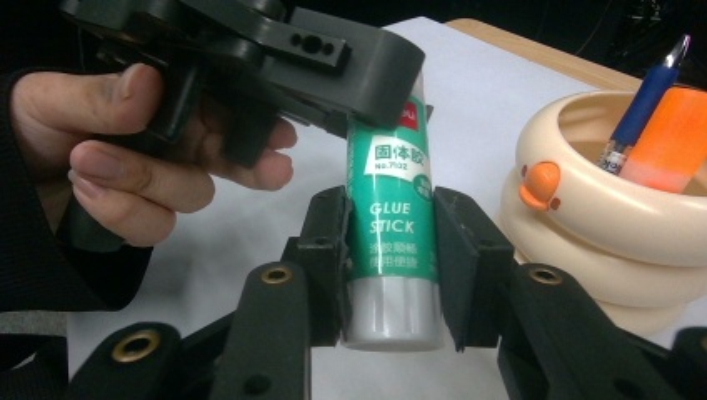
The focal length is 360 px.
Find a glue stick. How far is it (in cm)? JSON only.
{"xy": [394, 287], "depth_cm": 7.2}
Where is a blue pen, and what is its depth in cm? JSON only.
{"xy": [661, 77], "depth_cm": 17.0}
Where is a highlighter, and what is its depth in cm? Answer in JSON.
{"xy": [669, 154], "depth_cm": 16.5}
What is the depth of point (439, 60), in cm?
44.3
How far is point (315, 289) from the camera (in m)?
0.067
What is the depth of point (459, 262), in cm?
6.9
